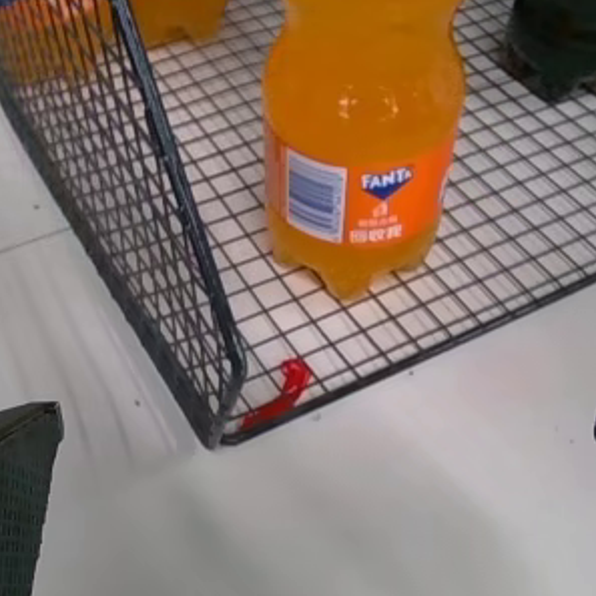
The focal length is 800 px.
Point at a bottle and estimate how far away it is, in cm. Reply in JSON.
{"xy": [368, 79], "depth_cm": 22.2}
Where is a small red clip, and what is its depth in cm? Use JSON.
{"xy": [293, 378], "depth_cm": 26.7}
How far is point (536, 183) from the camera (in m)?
0.332
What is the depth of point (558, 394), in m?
0.264
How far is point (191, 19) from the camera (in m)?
0.380
